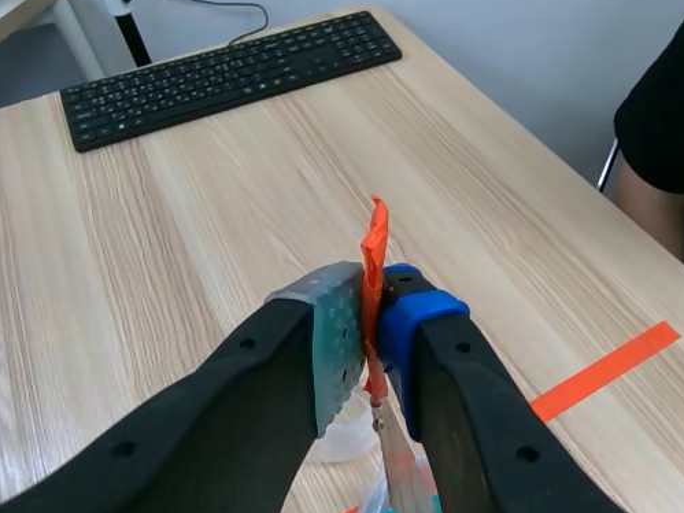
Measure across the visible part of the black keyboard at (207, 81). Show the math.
Real size ≈ 42.0 cm
Endpoints: (67, 122), (385, 31)
Size in pixels = √((385 - 67)² + (122 - 31)²) = 331 px
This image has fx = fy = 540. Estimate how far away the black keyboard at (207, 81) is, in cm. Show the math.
Depth = focal length × real size / size in pixels = 540 × 42.0 / 331 = 68.5 cm
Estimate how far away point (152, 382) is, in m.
0.443
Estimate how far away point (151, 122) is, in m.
0.633
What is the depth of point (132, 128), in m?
0.628
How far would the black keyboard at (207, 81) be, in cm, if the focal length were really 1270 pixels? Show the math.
Depth = focal length × real size / size in pixels = 1270 × 42.0 / 331 = 161.1 cm
